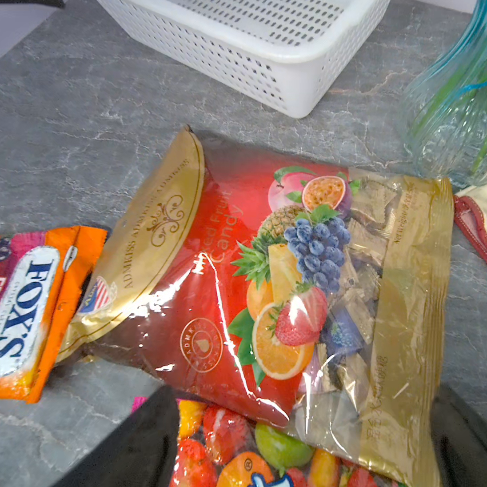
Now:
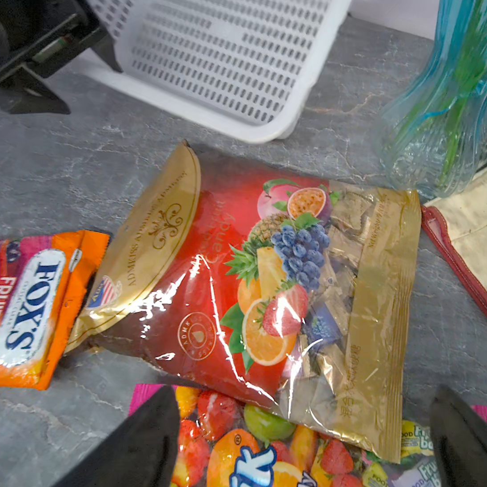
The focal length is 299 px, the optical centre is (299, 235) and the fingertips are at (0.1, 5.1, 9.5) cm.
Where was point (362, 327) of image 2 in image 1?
[389, 335]
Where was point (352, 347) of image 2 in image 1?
[377, 358]
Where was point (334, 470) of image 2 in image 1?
out of view
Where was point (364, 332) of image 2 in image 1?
[391, 341]
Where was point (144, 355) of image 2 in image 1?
[143, 366]
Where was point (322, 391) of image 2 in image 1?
[344, 409]
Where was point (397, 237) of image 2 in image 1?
[426, 232]
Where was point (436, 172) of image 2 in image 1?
[470, 158]
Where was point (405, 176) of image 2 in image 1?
[435, 162]
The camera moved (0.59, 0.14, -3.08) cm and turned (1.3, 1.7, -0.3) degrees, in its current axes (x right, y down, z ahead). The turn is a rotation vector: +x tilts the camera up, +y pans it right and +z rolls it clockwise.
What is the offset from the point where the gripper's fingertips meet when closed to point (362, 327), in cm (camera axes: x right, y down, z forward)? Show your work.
Same point in image 1: (389, 335)
Lens distortion: small
With the camera's turn undone = (389, 335) rotated by (-1.3, -1.7, 0.3) degrees = (380, 342)
Shift in x = 380 - 362 = 18 px
Pixels from centre = 380 - 299 = 81 px
Depth = (focal length * move right - pixels from centre * move ahead) / shift = (299 * 0.59 - 81 * (-3.08)) / 18 = (176.41 - (-249.48)) / 18 = 425.89 / 18 = 23.7 cm
Right of the camera ≈ 5.0 cm
Down from the camera ≈ 6.7 cm
From the fingertips = (right, down, depth) - fingertips = (5.0, 6.7, 23.7) - (0.1, 5.1, 9.5) = (4.9, 1.6, 14.2) cm
Between the fingers? no
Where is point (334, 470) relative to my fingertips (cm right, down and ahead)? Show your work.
Same point in image 1: out of view, so can't triangulate
Depth ≈ 19.7 cm
Right of the camera ≈ 2.3 cm
Down from the camera ≈ 14.4 cm
From the fingertips = (right, down, depth) - fingertips = (2.3, 14.4, 19.7) - (0.1, 5.1, 9.5) = (2.2, 9.3, 10.2) cm
Between the fingers? no
